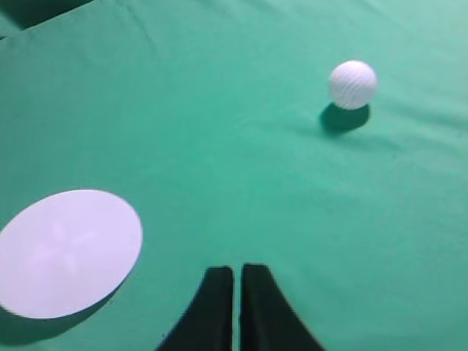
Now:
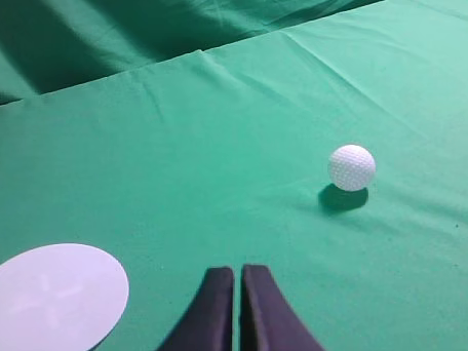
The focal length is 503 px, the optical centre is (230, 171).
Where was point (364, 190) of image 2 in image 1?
[366, 106]
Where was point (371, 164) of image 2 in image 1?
[372, 80]
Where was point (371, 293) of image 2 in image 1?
[376, 213]
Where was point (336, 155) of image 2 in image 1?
[336, 74]
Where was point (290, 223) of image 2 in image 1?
[293, 148]
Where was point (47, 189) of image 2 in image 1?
[46, 134]
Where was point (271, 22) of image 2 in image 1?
out of view
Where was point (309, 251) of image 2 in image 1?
[313, 176]
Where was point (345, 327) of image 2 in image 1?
[352, 250]
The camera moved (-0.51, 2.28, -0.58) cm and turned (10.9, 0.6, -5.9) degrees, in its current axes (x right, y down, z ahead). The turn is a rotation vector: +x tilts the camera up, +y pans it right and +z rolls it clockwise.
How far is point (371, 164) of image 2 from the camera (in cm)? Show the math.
Same point in image 1: (372, 80)
Lens distortion: small
Corrected for the turn = (372, 80) rotated by (-10.9, -0.6, 5.9) degrees = (368, 191)
Parallax in y = 191 - 164 = 27 px
Pixels from centre = 191 - 171 = 20 px
Depth = (focal length · move down - pixels from centre · move ahead) / parallax = (503 · 2.28 - 20 · (-0.58)) / 27 = (1146.84 - (-11.6)) / 27 = 1158.44 / 27 = 42.9 cm
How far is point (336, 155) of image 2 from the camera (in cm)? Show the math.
Same point in image 1: (336, 74)
Lens distortion: small
Corrected for the turn = (336, 74) rotated by (-10.9, -0.6, 5.9) degrees = (333, 182)
Parallax in y = 182 - 155 = 27 px
Pixels from centre = 182 - 171 = 11 px
Depth = (focal length · move down - pixels from centre · move ahead) / parallax = (503 · 2.28 - 11 · (-0.58)) / 27 = (1146.84 - (-6.38)) / 27 = 1153.22 / 27 = 42.7 cm
